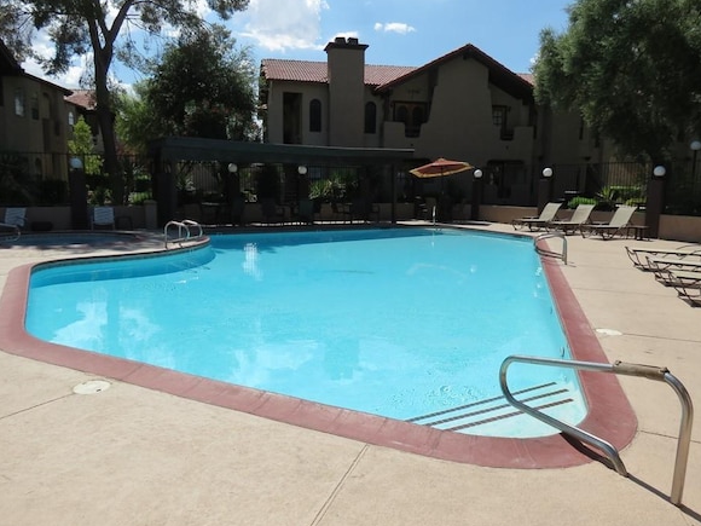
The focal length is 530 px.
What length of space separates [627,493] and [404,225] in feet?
60.7

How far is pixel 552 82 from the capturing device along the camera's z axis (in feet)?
75.2

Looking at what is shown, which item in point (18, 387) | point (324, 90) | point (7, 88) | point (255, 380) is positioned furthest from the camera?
point (324, 90)

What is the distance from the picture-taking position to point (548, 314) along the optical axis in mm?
7867

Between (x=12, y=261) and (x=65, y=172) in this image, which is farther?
(x=65, y=172)

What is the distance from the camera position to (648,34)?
18.2m

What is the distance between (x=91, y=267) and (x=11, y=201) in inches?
346

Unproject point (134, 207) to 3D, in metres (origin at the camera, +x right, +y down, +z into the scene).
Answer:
(-7.35, -1.89, 18.05)

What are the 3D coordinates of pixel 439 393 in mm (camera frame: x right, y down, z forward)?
(879, 1293, 5248)

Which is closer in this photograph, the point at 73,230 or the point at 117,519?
the point at 117,519

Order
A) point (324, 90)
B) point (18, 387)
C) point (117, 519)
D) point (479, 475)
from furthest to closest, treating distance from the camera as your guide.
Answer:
point (324, 90), point (18, 387), point (479, 475), point (117, 519)

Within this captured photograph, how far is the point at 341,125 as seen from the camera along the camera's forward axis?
88.4 feet

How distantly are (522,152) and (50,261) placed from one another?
24585mm

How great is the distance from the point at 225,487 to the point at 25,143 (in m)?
25.7

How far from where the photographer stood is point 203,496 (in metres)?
2.53

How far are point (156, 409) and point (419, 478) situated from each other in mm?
1844

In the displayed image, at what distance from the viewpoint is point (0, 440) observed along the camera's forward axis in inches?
121

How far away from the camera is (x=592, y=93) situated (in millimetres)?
20051

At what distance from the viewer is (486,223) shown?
22109 millimetres

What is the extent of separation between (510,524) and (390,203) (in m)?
21.5

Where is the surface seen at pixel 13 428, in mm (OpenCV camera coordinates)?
(-2058, 1012, 3220)

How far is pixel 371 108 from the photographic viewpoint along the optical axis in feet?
92.1
